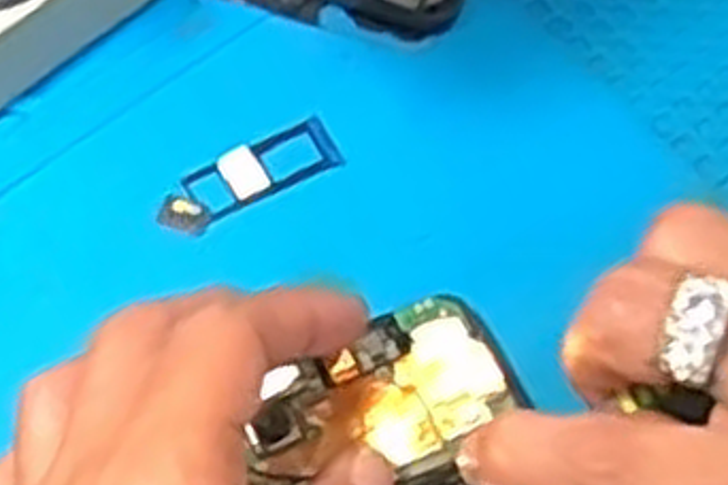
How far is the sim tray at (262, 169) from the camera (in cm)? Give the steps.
Endpoints: (159, 217), (332, 137)
True span ≈ 4.9 cm
Span in the image = sqrt((332 - 159)^2 + (217 - 137)^2) = 191 px
Focal length ≈ 1450 px
Depth = focal length * true span / span in the image = 1450 * 4.9 / 191 = 37.2 cm
